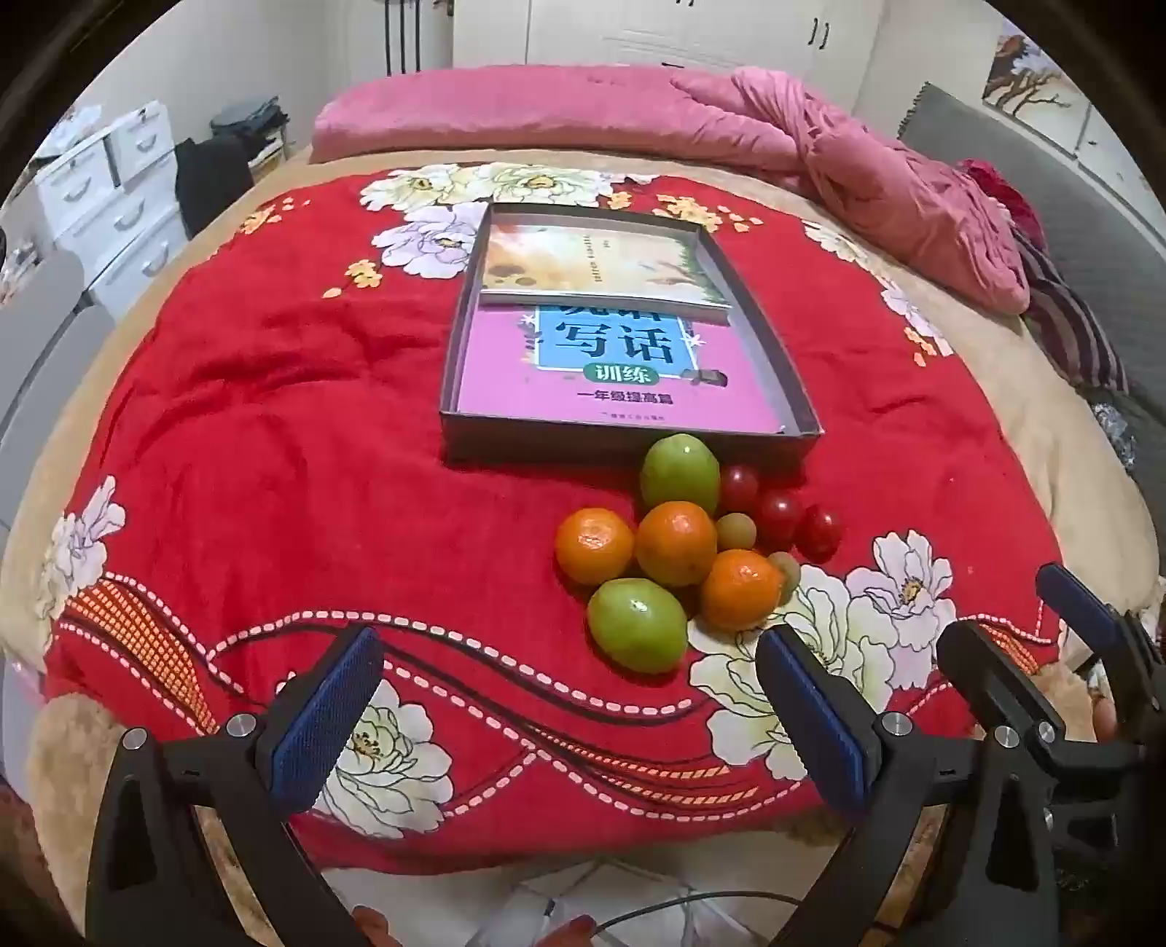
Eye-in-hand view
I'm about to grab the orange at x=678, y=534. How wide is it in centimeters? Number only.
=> 3.9
